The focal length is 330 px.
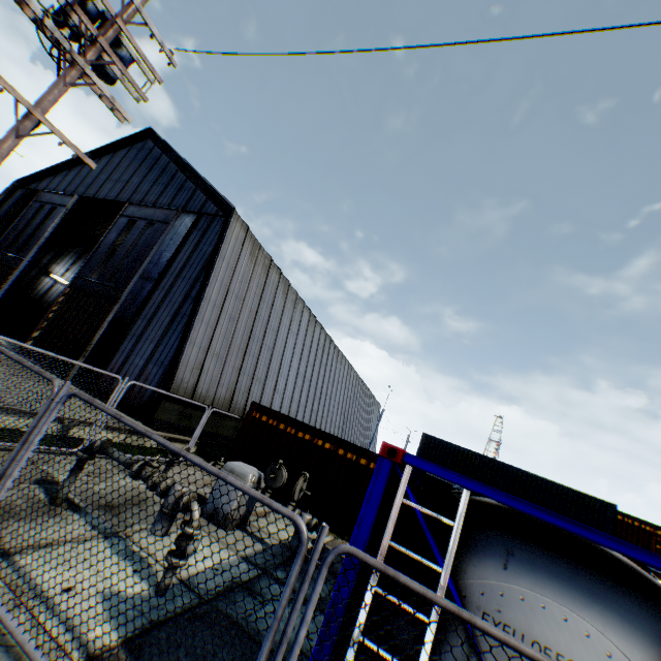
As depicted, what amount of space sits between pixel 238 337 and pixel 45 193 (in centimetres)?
2029

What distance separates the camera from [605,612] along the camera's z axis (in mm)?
2367

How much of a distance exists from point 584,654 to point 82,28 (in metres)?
11.3

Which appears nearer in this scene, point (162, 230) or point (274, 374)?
point (162, 230)

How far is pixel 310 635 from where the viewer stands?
521cm

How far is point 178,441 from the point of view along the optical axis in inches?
534

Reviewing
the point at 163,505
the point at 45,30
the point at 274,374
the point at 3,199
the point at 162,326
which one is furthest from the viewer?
the point at 3,199

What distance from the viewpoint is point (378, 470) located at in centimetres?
306

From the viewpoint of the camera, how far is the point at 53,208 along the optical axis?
24.6 m

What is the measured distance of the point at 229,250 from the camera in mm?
16906

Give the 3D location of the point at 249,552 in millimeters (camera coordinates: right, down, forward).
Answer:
(-1770, 4836, 7215)

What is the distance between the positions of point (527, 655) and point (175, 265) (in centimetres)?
1853

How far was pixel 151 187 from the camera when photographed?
20906mm

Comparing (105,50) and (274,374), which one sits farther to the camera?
(274,374)

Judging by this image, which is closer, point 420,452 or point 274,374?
point 274,374

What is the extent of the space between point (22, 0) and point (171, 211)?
13792 mm

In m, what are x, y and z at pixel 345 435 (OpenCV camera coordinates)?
(1.72, 12.02, 37.91)

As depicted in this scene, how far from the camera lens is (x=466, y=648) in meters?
2.42

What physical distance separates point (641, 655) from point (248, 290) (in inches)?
719

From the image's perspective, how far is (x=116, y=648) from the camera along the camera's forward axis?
3551mm

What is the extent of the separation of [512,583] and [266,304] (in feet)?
62.8

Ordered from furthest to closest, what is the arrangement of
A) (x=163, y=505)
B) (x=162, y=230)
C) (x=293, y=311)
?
(x=293, y=311), (x=162, y=230), (x=163, y=505)

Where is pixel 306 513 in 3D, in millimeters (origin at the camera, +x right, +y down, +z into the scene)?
(-570, 4303, 7758)
